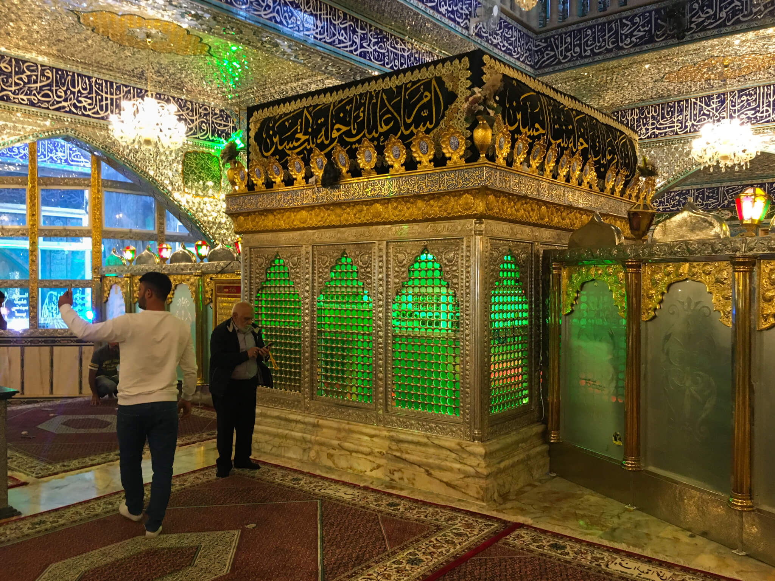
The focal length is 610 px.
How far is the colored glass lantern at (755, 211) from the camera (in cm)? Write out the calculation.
Opposite edges: (752, 186), (752, 236)
Actual size ≈ 24.8 cm
Size in the image = 236 - 186 = 50 px
Distance = focal length * actual size / size in the image = 610 * 24.8 / 50 = 302.6 cm
